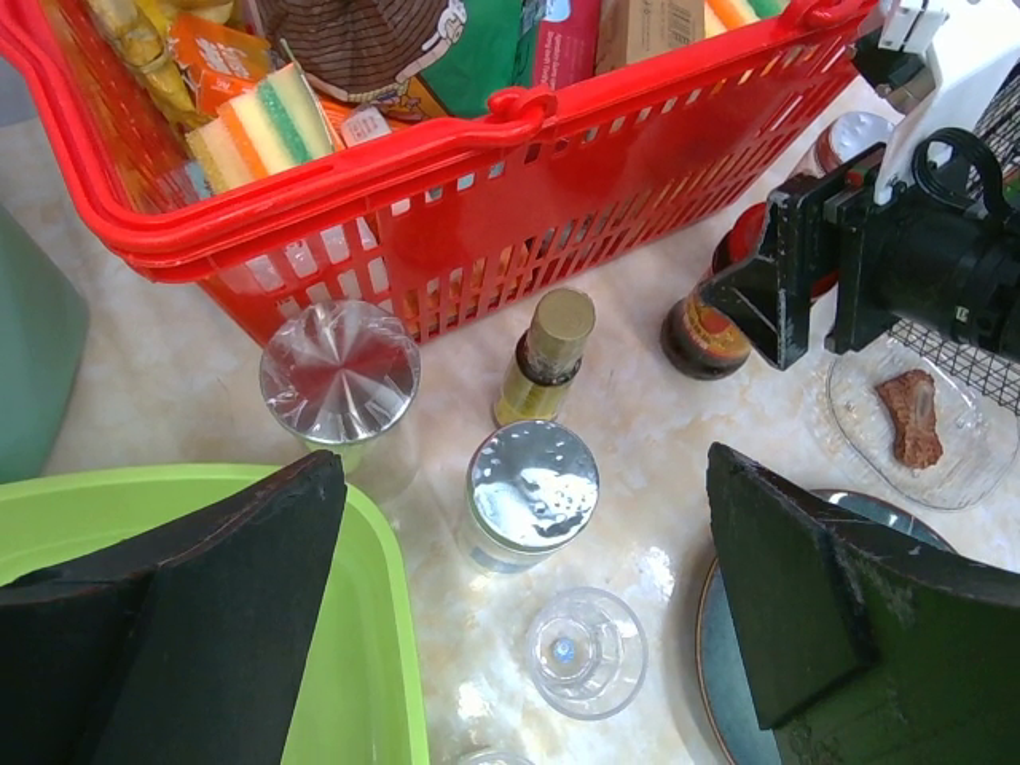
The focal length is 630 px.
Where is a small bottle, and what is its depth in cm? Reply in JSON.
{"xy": [544, 370], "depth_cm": 32.5}
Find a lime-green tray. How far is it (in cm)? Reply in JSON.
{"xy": [359, 713], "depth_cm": 35.1}
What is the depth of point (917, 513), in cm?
44.5
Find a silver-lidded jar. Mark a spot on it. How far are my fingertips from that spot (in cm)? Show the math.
Where the fingertips would meet: pixel (522, 463), depth ≈ 14.9 cm
Silver-lidded jar: pixel (533, 474), depth ≈ 26.9 cm
Forward = object depth - fingertip depth = 26.9 - 14.9 = 12.0 cm
Right of the fingertips ≈ 0.6 cm
Down from the fingertips ≈ 2.0 cm
Distance = √(forward² + right² + down²) = √(12.0² + 0.6² + 2.0²) = 12.2 cm
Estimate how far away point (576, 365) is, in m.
0.332
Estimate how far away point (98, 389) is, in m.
0.406
